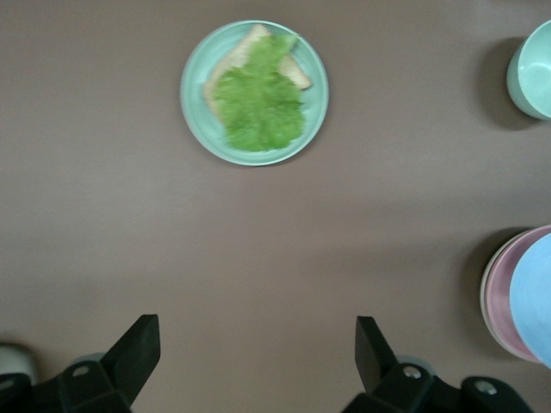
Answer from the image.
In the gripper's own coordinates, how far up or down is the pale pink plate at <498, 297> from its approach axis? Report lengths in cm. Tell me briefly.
You'd move 8.1 cm down.
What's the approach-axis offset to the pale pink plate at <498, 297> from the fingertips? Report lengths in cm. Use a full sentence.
Along the gripper's pointing direction, the pale pink plate at <498, 297> lies ahead of the fingertips by 27.9 cm.
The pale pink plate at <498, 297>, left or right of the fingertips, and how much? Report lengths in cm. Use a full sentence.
The lateral shift required before the jaws line up with the pale pink plate at <498, 297> is 30.8 cm to the right.
